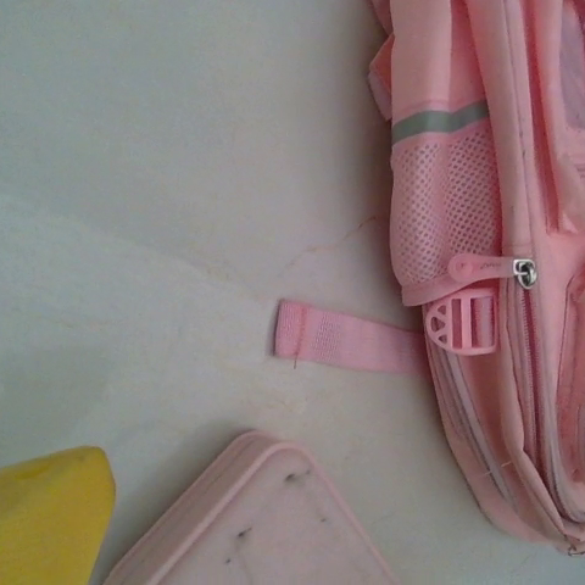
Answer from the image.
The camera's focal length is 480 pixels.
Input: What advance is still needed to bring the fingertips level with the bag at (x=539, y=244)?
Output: Looks like 0.15 meters.
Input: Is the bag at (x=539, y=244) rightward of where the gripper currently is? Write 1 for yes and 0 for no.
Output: 1
